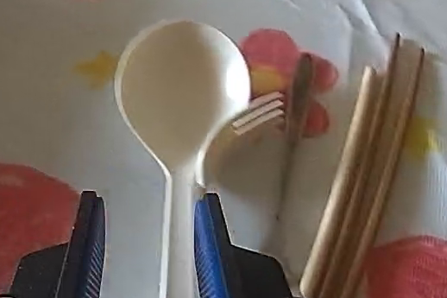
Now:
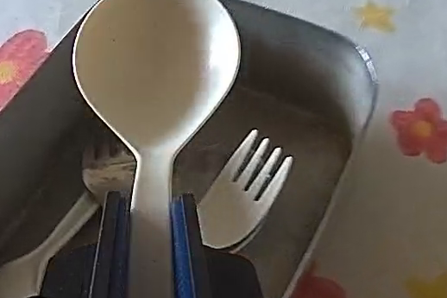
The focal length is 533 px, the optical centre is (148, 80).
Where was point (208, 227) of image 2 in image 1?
out of view
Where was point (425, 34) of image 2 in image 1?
out of view
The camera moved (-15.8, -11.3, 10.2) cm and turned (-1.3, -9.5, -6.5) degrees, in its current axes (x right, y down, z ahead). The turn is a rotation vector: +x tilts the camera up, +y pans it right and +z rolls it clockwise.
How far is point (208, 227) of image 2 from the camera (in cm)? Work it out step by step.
Match in image 1: out of view, so can't triangulate
Depth ≈ 19.9 cm
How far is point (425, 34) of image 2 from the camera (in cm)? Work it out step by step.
Match in image 1: out of view, so can't triangulate
Depth ≈ 26.6 cm
